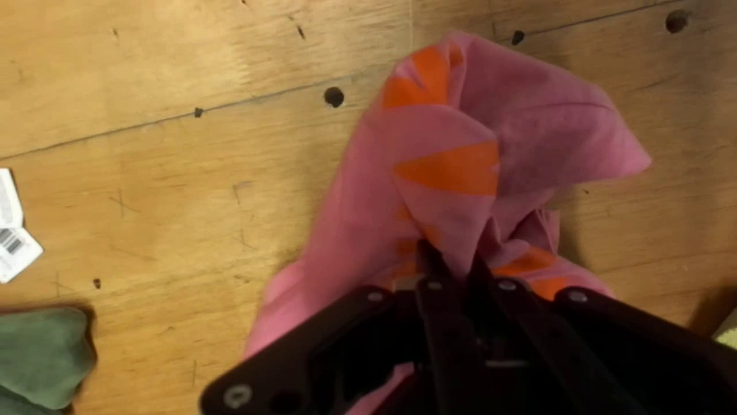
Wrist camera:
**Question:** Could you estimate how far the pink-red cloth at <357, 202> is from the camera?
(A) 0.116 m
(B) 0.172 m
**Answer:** B

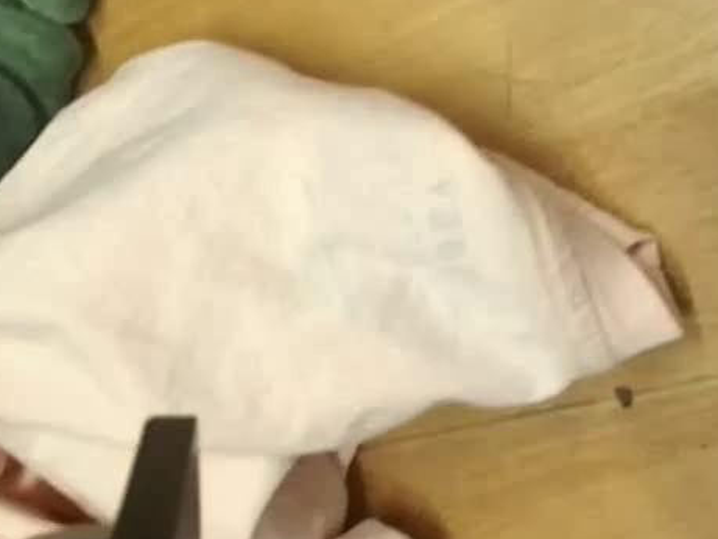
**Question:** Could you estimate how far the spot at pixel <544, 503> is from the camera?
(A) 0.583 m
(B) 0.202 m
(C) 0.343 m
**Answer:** C

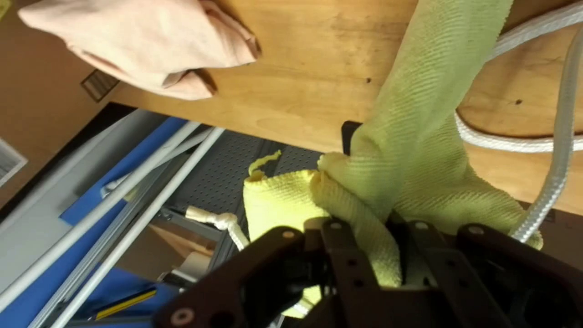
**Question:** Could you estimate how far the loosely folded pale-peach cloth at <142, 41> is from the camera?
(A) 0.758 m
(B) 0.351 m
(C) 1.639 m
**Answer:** B

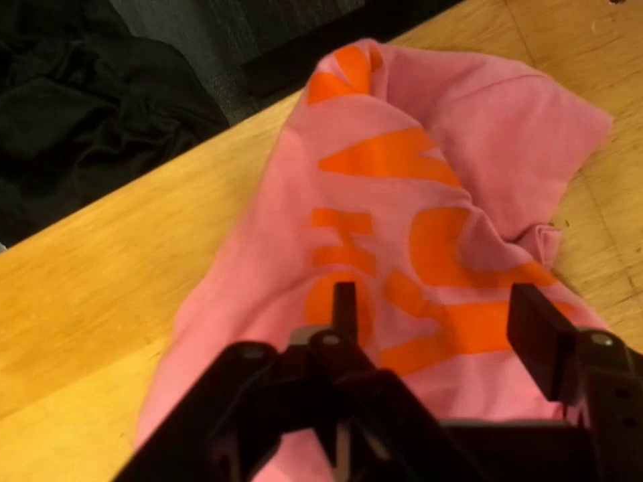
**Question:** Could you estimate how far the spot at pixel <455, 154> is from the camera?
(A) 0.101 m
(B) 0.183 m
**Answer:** B

